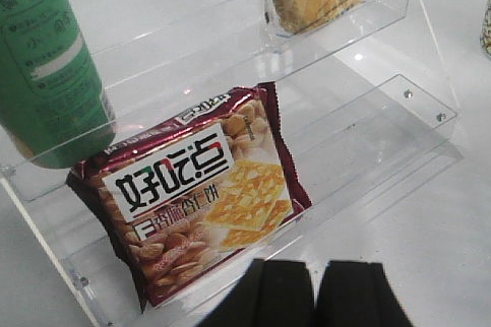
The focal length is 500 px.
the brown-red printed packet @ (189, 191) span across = 13.2 centimetres.
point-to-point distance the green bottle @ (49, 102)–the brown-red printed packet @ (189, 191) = 9.5 centimetres.
